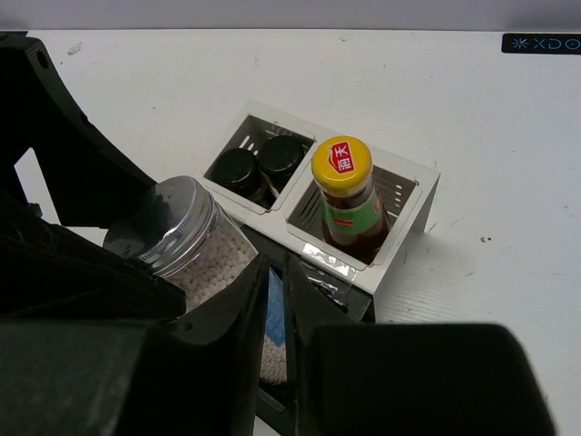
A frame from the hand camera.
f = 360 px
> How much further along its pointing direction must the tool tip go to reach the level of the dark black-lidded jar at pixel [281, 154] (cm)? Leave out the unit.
15.7
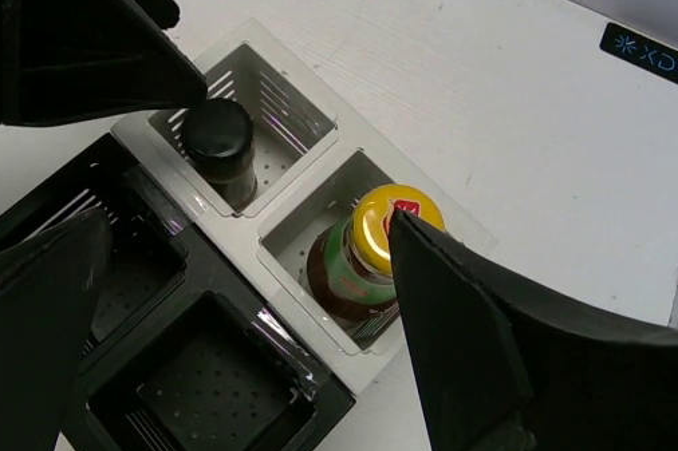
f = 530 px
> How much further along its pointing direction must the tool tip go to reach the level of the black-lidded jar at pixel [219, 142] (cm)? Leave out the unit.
10.5
